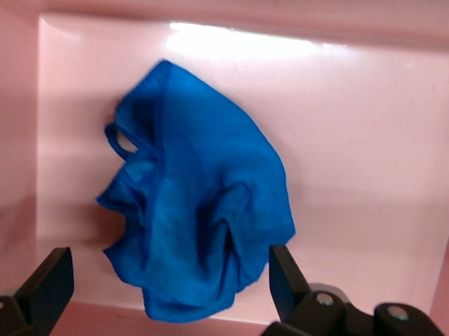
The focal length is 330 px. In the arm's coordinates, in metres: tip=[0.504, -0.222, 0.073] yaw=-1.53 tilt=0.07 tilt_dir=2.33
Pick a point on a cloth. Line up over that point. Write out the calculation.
Cloth: pixel (199, 193)
Spot straight below the gripper: (176, 224)
Offset right in the image ≈ 0.014 m
Offset up in the image ≈ 0.013 m
Image right, in the arm's axes = (cos(yaw), sin(yaw)) = (cos(-1.53), sin(-1.53)) = (0.041, -0.999)
Image up, in the arm's axes = (-sin(yaw), cos(yaw)) = (0.999, 0.041)
Move = offset right × image right + offset up × image up = 0.014 × (0.041, -0.999) + 0.013 × (0.999, 0.041) = (0.014, -0.013) m
Target = tip + move = (0.504, -0.222) + (0.014, -0.013) = (0.518, -0.235) m
Distance to move = √(0.014² + (-0.013)²) = 0.019 m
Lined up before moving (within 0.02 m)? 0.019 < 0.02, so yes
